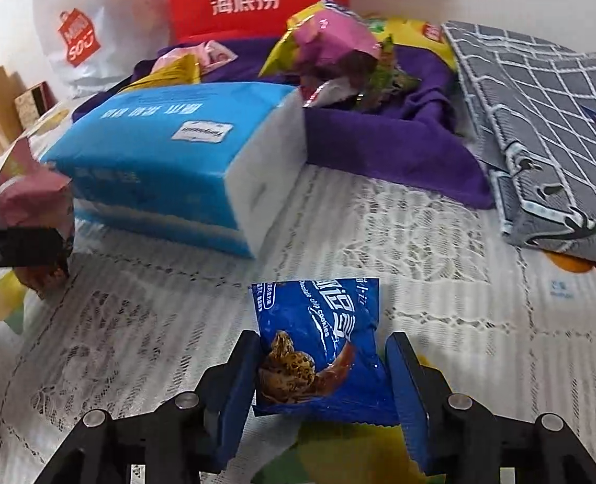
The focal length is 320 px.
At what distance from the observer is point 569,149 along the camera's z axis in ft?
0.545

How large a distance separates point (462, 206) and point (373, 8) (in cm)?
36.6

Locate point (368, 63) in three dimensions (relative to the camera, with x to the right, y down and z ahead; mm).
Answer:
(44, -120, 188)

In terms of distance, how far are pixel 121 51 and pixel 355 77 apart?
367mm

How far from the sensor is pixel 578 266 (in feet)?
0.434

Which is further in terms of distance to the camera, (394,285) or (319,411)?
(394,285)

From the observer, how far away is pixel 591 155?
170 mm

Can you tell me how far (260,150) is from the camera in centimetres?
13.8

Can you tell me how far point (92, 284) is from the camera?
15.5 centimetres

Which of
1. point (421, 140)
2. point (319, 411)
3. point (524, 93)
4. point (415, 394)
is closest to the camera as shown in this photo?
point (415, 394)

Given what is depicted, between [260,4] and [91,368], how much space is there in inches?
15.49

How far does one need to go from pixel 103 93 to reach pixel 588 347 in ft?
1.488

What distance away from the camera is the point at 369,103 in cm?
23.5

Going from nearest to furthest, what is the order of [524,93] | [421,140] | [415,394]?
[415,394], [421,140], [524,93]

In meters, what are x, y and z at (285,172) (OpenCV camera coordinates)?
(-0.007, -0.038, 0.174)

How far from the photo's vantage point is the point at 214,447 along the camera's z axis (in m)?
0.063

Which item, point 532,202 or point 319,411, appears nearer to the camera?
point 319,411

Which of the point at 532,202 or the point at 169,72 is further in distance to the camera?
the point at 169,72

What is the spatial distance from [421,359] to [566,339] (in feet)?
0.256

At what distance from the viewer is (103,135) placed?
0.148 m

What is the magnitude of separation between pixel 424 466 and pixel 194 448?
0.180 feet

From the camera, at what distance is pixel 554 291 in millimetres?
126

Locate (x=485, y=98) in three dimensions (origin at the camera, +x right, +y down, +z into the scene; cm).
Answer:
(12.4, -9.9, 17.5)
